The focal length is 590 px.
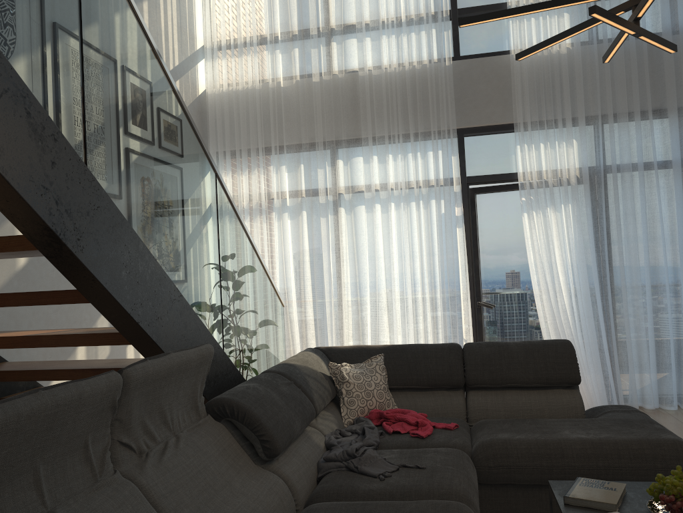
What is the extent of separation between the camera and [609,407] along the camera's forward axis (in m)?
3.39

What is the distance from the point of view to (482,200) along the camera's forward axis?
5554mm

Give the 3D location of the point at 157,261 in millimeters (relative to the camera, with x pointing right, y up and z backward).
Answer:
(-685, -19, -2199)

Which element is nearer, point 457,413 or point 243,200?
point 457,413

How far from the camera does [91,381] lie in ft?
5.01

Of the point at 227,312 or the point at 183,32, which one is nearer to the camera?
the point at 227,312

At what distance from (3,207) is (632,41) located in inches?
196

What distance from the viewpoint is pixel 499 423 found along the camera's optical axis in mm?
3110

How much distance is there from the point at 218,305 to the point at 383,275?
2.69 m

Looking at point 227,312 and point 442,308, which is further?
point 442,308

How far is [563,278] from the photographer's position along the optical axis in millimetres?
4863

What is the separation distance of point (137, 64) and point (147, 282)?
827mm

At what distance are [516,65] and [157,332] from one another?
13.4 feet

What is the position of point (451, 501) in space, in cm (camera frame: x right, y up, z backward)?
(38, -85, -206)

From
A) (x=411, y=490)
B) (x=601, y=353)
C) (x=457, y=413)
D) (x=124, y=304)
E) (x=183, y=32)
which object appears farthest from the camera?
(x=183, y=32)

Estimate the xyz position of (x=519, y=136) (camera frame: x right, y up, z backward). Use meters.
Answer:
(1.51, 1.02, -5.02)

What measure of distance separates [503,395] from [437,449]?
91 centimetres

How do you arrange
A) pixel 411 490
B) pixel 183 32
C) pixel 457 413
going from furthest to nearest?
pixel 183 32 → pixel 457 413 → pixel 411 490

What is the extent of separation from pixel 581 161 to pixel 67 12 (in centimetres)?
421

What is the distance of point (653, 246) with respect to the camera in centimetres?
486

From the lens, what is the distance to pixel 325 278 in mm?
5318

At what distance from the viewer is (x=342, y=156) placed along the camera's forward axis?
17.8 feet

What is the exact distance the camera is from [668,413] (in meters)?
4.69
